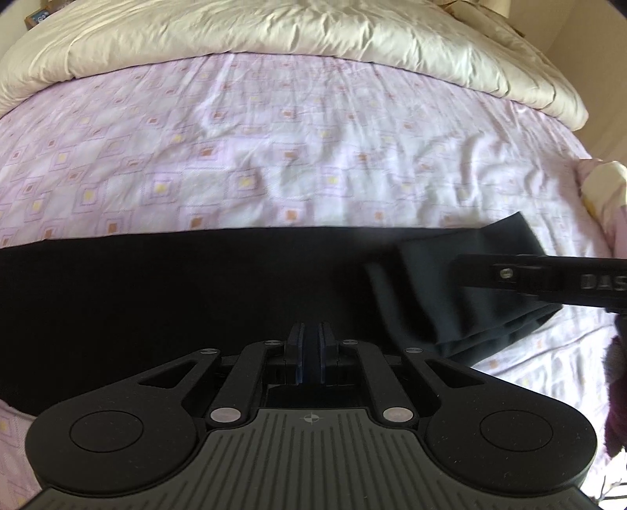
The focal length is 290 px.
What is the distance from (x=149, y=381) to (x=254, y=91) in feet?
1.321

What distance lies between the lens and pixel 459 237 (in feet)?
0.903

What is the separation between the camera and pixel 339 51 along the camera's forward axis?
0.437 metres

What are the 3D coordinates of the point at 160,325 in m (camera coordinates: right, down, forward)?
(-0.110, 0.047, 0.192)

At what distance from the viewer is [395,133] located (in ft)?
1.192

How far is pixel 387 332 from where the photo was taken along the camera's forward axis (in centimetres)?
21.8

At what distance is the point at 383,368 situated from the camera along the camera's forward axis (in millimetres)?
80

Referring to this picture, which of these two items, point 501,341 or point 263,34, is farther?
point 263,34

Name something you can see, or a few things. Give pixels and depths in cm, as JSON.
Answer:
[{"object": "black pants", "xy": [195, 297], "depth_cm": 20.7}, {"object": "cream duvet", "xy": [274, 35], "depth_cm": 38.6}, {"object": "pink sheet", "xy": [274, 156], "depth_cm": 30.0}]

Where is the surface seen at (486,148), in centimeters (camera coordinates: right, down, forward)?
(29.9, -19.3, 40.2)

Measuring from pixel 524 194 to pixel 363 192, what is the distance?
297mm

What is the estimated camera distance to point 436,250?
0.850 ft

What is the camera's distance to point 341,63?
1.488 ft

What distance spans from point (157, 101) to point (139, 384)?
1.337 feet

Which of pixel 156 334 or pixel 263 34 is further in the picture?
pixel 263 34

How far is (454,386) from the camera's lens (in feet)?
0.245

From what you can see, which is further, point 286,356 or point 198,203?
point 198,203

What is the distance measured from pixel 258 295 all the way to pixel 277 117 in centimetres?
23.8
